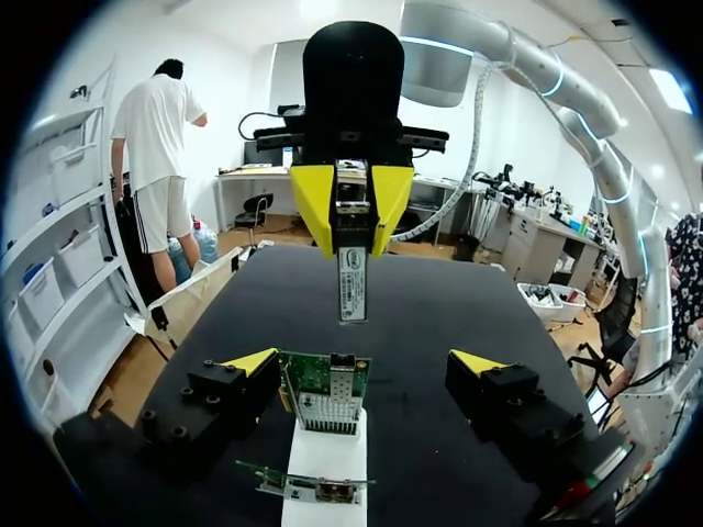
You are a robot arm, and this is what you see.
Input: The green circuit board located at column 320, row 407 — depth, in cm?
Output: ~16.2 cm
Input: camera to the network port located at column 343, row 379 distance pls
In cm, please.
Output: ~14.0 cm
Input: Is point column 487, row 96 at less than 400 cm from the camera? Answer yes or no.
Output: Yes
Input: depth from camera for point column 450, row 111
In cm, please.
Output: ~221.0 cm
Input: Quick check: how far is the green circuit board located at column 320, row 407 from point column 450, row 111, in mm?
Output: ~3106 mm
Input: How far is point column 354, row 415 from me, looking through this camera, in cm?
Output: ~16.9 cm
